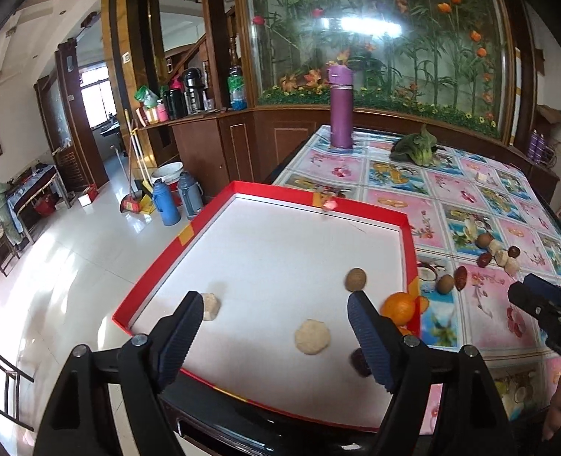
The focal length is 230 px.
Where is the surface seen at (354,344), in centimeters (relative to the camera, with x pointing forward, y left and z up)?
(17.1, -6.4, -9.9)

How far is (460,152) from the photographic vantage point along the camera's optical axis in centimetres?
52.2

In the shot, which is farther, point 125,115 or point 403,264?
point 125,115

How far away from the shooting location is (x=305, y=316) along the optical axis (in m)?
0.196

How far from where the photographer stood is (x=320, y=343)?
16.2 centimetres

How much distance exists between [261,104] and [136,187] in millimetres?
1519

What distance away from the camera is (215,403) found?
0.135 meters

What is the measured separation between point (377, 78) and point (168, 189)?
63.25 inches

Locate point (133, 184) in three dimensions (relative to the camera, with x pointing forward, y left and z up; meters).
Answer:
(2.007, 1.528, 0.466)

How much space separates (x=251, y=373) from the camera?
0.508 ft

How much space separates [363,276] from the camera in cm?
20.9

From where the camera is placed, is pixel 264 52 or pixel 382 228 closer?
pixel 382 228

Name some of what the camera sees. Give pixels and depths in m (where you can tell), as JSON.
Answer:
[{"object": "purple flask", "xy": [341, 106], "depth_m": 0.499}, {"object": "brown round fruit", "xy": [356, 279], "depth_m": 0.208}, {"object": "dark red date", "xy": [359, 362]}, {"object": "green leafy vegetable", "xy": [416, 146], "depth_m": 0.444}, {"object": "red-rimmed white tray", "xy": [385, 211], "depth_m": 0.286}]

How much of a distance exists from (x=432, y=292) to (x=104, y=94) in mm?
5867

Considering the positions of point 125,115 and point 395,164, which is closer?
point 395,164

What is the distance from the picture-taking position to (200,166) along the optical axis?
5.226 feet

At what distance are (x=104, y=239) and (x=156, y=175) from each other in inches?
29.67

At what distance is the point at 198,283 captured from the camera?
0.227 m
